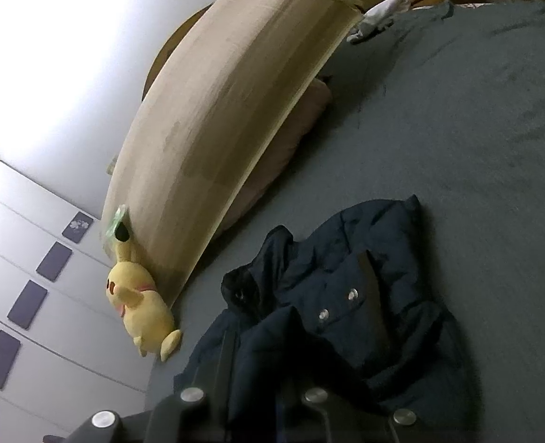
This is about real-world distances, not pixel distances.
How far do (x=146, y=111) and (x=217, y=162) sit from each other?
0.340 metres

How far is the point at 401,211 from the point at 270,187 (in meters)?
0.511

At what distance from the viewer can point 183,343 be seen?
0.670 meters

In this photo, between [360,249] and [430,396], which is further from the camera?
[360,249]

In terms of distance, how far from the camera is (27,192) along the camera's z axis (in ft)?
5.541

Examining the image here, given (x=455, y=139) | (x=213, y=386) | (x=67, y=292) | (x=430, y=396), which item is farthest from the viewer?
(x=67, y=292)

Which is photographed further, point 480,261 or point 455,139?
point 455,139

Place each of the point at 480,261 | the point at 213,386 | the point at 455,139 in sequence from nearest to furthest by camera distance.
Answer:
the point at 213,386 < the point at 480,261 < the point at 455,139

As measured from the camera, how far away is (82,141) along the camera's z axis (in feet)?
5.727

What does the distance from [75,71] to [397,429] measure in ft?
7.548

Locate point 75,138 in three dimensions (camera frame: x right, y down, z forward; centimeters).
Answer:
(-144.1, -67.2, 171.9)

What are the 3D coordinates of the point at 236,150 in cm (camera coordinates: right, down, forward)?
(-8.5, -17.1, 67.1)

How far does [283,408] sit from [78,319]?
6.061 ft

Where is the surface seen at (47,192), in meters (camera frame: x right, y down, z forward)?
(-1.848, -0.308, 1.843)

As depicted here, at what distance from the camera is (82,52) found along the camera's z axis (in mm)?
1413

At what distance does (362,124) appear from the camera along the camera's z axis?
1.776 feet

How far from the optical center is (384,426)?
63mm

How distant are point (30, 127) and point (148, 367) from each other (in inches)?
80.77

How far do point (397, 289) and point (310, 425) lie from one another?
0.197 metres

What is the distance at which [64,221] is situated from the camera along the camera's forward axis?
1.789 meters

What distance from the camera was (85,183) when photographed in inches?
75.34

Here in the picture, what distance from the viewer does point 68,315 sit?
135.8 centimetres

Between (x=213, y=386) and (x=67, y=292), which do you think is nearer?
(x=213, y=386)
